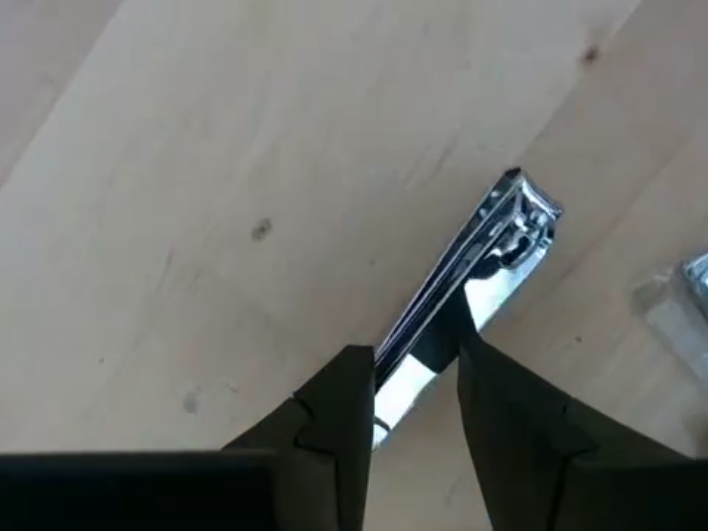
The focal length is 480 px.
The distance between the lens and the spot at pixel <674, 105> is 11 cm.
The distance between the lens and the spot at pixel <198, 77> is 11 cm.
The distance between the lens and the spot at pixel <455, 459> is 12 cm.
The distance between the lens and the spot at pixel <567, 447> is 6 cm.
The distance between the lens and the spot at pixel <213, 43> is 11 cm.
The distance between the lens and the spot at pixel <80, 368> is 12 cm.
